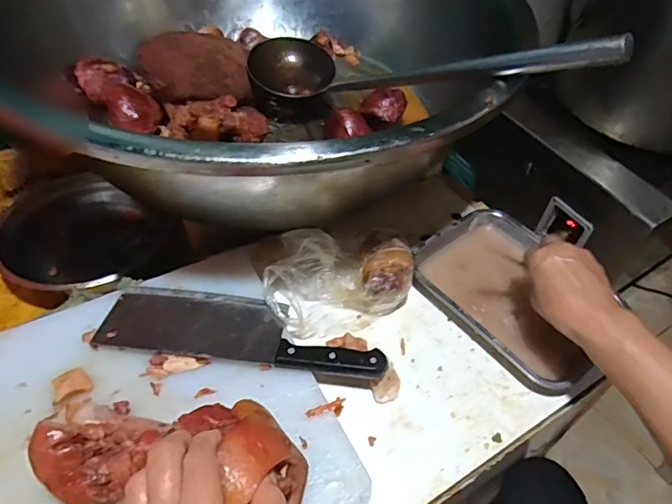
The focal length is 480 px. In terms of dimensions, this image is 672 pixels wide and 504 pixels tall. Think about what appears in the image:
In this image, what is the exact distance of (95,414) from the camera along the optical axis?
43.8cm

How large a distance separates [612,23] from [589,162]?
32.9 cm

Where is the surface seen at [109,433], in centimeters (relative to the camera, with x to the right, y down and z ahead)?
(-18.9, 15.2, 41.9)

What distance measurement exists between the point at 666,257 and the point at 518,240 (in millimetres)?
1355

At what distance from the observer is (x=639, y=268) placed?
1.615 metres

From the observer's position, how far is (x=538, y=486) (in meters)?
0.611

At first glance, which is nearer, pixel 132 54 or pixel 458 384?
pixel 458 384

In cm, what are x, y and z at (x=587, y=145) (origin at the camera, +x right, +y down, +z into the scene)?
(65.5, -27.6, 120.4)

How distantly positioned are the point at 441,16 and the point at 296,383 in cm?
55.5

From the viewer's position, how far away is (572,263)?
46.7 centimetres

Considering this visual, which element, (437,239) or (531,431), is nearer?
(531,431)

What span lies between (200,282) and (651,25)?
3.927 feet

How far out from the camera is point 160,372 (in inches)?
19.18

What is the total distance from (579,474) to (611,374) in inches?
35.78

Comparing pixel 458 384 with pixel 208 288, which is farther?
pixel 208 288

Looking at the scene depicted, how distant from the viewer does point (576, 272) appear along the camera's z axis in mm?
459

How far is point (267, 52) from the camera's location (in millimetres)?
727

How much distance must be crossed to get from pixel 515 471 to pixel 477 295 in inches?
10.35

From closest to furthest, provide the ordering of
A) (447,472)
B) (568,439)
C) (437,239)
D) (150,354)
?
(447,472) → (150,354) → (437,239) → (568,439)

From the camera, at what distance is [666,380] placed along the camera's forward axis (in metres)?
0.373

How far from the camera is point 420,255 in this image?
605mm

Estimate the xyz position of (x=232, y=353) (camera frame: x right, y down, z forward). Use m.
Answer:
(-0.102, 0.102, 0.493)

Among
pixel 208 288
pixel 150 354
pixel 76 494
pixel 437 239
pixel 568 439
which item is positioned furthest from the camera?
pixel 568 439
